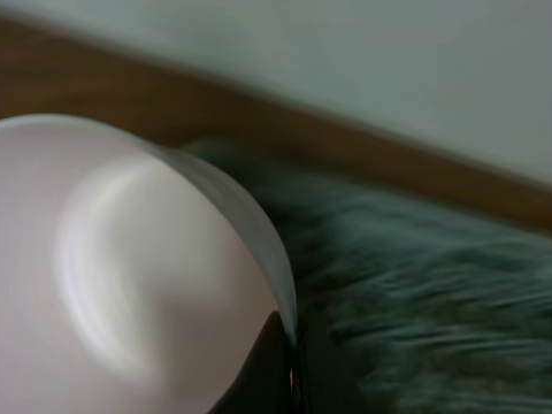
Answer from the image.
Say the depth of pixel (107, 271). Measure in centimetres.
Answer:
15.2 cm
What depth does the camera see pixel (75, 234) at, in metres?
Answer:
0.151 m
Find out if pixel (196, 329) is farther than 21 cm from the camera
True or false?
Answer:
false
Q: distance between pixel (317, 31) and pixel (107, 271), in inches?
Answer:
12.7 in
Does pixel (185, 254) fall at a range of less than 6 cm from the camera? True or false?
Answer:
false
